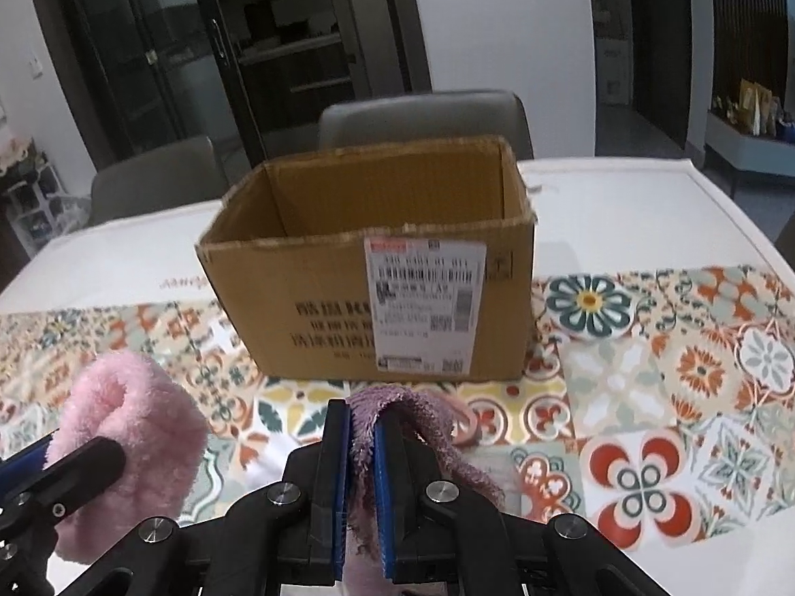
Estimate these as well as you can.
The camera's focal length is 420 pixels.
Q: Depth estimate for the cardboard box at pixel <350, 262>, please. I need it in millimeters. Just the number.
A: 261
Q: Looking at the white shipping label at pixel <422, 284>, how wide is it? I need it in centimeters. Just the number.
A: 7.2
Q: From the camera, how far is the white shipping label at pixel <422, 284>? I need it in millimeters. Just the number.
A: 263
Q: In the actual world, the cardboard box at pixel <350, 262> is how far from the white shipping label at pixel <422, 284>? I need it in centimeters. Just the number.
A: 4.7
